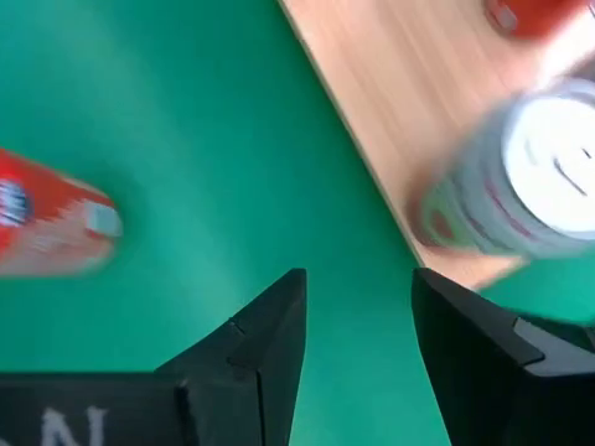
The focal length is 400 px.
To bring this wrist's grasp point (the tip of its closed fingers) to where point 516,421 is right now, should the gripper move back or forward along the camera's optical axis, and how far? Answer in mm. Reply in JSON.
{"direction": "back", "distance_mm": 49}

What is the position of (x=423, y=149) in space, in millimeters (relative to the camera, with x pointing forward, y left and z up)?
(262, -84, 49)

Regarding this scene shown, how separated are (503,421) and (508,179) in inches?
3.92

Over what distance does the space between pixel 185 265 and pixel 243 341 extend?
24.2 centimetres

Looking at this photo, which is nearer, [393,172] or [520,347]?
[520,347]

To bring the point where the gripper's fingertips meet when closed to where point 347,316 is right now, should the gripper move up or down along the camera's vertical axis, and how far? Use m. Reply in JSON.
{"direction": "down", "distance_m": 0.051}

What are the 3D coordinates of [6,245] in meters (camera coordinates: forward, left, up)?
(0.191, 0.130, -0.010)

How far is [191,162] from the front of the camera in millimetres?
307

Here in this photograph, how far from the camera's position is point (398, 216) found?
256mm

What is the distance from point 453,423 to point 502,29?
277 millimetres

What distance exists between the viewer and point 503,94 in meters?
0.266

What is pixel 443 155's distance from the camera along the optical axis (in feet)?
0.856

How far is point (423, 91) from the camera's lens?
0.267 meters

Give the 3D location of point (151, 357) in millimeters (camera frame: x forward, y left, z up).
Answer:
(291, 101, -94)

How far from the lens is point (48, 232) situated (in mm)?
213

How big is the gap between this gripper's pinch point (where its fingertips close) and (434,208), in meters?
0.111

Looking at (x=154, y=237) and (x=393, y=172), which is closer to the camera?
(x=393, y=172)

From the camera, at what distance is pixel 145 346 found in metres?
0.292

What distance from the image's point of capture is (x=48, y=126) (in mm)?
310

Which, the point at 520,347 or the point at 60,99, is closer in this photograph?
the point at 520,347

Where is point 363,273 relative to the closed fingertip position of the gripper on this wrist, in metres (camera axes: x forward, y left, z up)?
(0.188, -0.030, -0.020)

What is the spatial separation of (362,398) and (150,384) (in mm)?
281

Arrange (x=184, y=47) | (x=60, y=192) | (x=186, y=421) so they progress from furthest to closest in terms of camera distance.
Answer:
(x=184, y=47), (x=60, y=192), (x=186, y=421)

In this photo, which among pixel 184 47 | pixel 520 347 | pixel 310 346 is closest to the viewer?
pixel 520 347

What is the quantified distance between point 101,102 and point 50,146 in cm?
4.9

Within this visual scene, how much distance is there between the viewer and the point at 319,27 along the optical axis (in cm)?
27.3
